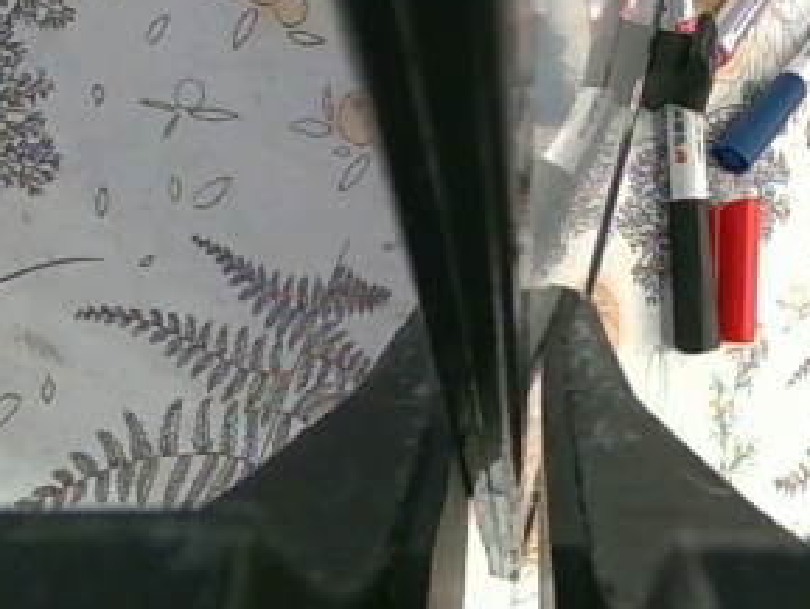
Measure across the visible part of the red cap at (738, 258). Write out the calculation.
Actual span ≈ 4.0 cm
Endpoints: (738, 200), (738, 340)
Span in pixels = 340 - 200 = 140 px
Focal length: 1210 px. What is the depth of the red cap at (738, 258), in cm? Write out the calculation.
Depth = focal length · actual span / span in pixels = 1210 · 4.0 / 140 = 34.6 cm
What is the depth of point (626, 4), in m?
0.33
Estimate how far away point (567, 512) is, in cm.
8.1
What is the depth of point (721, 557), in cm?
3.4
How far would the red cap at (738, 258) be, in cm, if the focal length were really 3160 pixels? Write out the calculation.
Depth = focal length · actual span / span in pixels = 3160 · 4.0 / 140 = 90.3 cm
